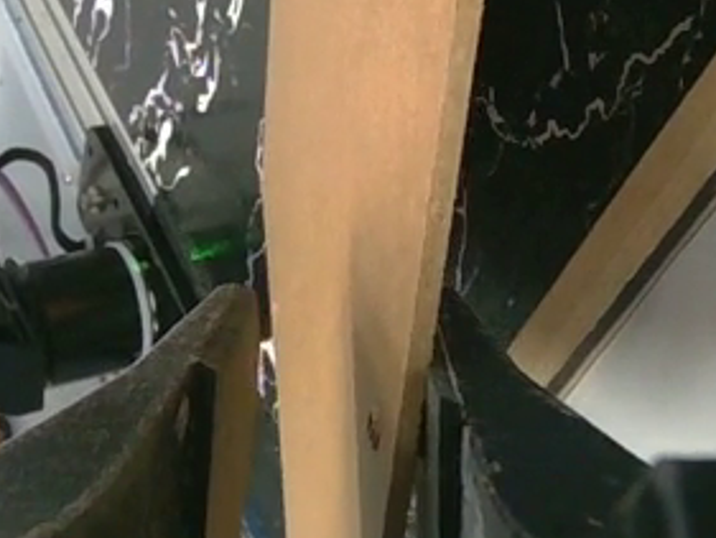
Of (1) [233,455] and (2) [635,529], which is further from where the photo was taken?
(1) [233,455]

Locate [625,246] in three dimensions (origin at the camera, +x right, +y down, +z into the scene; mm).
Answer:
(59, -5, 243)

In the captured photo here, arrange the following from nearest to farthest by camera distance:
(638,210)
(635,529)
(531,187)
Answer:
(635,529)
(638,210)
(531,187)

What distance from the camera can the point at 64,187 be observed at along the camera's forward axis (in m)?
0.659

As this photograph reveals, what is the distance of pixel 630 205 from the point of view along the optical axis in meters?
0.238

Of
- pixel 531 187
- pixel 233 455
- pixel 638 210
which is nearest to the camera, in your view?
pixel 233 455

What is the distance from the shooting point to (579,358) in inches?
10.77

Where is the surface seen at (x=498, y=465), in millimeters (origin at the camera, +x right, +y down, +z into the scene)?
(11, 15, 84)

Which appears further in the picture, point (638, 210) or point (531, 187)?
point (531, 187)

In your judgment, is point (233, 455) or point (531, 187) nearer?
point (233, 455)

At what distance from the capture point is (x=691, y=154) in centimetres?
22.2

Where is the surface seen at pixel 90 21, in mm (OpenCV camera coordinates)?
(-140, -130, 574)

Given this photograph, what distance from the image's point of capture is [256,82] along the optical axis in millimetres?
423

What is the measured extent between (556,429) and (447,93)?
35 millimetres

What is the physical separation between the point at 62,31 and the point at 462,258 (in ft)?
1.230

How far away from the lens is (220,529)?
0.117 m

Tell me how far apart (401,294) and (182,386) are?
1.21 inches

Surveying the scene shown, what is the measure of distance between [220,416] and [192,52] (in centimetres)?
37.3

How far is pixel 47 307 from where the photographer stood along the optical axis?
20.13 inches

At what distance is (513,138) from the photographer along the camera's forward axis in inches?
11.71

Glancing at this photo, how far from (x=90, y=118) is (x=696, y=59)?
1.413ft

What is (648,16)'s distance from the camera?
0.248 metres

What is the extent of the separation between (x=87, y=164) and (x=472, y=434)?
535mm
